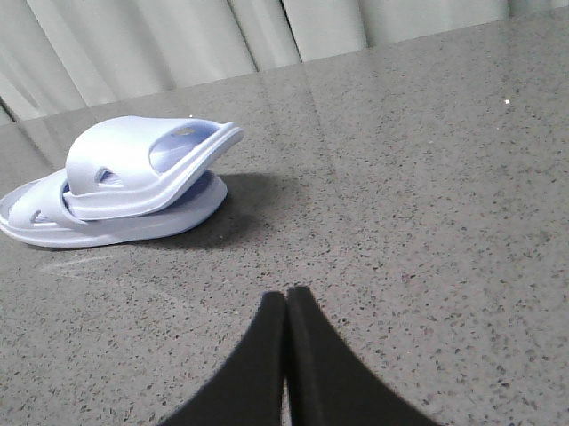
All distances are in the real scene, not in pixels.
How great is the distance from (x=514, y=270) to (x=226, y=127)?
20.0 cm

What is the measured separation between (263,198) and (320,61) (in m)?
0.308

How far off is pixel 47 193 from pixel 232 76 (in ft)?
1.232

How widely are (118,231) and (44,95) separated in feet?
2.032

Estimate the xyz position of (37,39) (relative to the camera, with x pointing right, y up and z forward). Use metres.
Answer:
(-0.434, 0.285, 0.761)

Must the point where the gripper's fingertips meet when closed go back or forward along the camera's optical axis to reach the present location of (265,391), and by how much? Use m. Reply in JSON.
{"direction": "back", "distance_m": 0.048}

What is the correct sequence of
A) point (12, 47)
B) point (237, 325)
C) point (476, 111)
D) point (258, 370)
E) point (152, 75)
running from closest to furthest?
1. point (258, 370)
2. point (237, 325)
3. point (476, 111)
4. point (152, 75)
5. point (12, 47)

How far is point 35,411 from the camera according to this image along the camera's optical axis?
262 millimetres

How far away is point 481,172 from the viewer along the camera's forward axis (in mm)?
302

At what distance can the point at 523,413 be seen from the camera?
0.572 feet

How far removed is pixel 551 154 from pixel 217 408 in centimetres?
30.1

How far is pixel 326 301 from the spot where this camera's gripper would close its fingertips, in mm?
141

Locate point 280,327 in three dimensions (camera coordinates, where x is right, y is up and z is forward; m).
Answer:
(-0.002, -0.026, 0.091)

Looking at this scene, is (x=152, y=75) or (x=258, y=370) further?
(x=152, y=75)

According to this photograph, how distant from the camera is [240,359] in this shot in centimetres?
8.0

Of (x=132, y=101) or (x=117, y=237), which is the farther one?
(x=132, y=101)

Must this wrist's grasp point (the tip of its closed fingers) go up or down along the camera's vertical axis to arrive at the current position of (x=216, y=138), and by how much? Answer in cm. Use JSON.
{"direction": "up", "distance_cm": 7.6}

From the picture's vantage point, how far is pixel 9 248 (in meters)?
0.453

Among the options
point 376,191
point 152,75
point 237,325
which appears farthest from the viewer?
point 152,75

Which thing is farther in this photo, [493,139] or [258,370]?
[493,139]

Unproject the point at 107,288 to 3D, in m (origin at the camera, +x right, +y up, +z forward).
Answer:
(-0.139, -0.065, 0.337)

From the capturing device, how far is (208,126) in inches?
13.14

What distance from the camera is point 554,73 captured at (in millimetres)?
375

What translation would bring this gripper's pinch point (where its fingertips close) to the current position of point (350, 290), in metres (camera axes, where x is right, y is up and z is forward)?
(0.036, -0.019, 0.137)

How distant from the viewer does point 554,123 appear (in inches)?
12.57

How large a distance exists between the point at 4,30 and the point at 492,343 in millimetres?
896

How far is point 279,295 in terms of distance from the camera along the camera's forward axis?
0.358 ft
